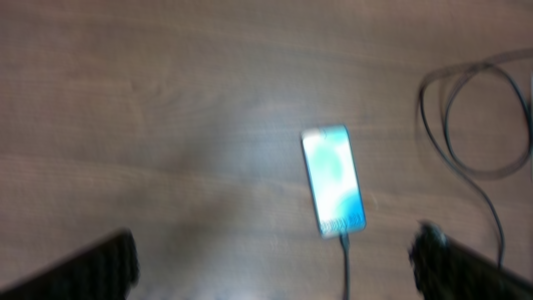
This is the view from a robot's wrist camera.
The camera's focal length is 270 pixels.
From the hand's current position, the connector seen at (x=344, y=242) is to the right.
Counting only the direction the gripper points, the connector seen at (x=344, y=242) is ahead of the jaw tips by 24.2 cm.
